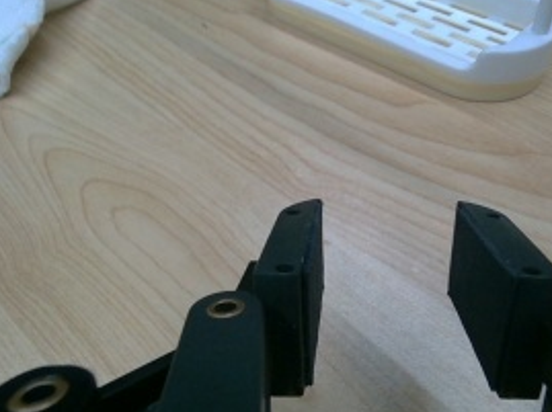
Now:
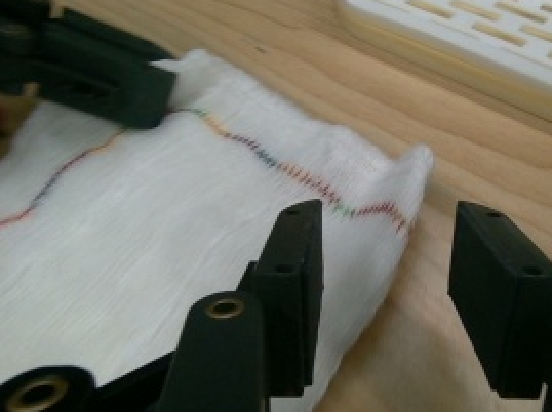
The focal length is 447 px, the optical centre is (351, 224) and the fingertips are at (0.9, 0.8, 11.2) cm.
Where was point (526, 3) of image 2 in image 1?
out of view
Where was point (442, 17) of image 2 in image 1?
[341, 5]
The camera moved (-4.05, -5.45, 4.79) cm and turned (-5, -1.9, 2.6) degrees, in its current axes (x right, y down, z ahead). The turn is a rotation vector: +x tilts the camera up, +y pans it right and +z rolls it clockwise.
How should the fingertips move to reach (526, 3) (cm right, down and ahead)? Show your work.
Same point in image 1: out of view, so can't triangulate
Estimated depth ≈ 18.3 cm
Right of the camera ≈ 7.2 cm
Down from the camera ≈ -9.2 cm
Offset = (right, down, depth) − fingertips = (7.2, -9.2, 18.3) − (0.9, 0.8, 11.2) = (6.3, -10.0, 7.1) cm
If I closed now, would that point be between the fingertips? no
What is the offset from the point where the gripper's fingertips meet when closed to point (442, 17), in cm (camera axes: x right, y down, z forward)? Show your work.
Same point in image 1: (341, 5)
Lens distortion: small
With the camera's turn undone = (341, 5) rotated by (5, 1.9, -2.6) degrees = (344, -45)
Shift in x = 344 − 442 = -98 px
Pixels from centre = 344 − 351 = -7 px
Depth = (focal length × move right − pixels from centre × move ahead) / shift = (447 × (-4.05) − (-7) × 4.79) / (-98) = (-1810.35 − (-33.53)) / (-98) = -1776.82 / (-98) = 18.1 cm
Right of the camera = (x − centre x) × depth / focal length = (442 − 351) × 18.1 / 447 = 3.7 cm
Down from the camera = (y − centre y) × depth / focal length = (17 − 224) × 18.1 / 447 = -8.4 cm
Offset = (right, down, depth) − fingertips = (3.7, -8.4, 18.1) − (0.9, 0.8, 11.2) = (2.8, -9.2, 6.9) cm
If I closed now, would that point be between the fingertips? no
